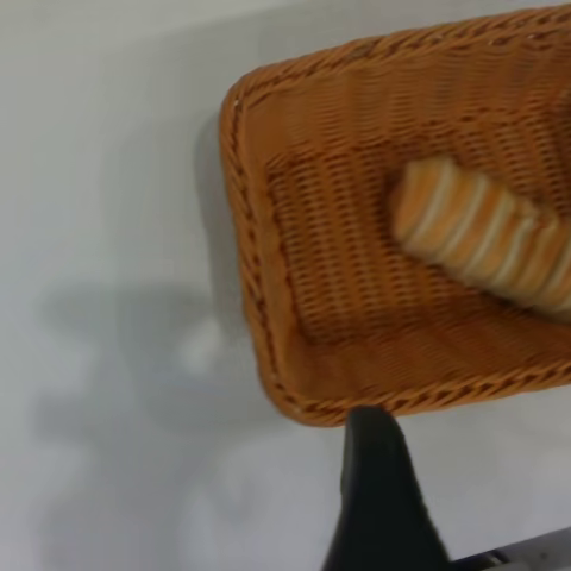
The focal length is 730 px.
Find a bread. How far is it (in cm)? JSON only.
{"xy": [495, 239], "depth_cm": 44.4}
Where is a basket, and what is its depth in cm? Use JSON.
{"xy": [250, 261], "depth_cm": 39.8}
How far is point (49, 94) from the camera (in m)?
0.487
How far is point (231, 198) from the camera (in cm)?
40.2
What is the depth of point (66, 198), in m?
0.485
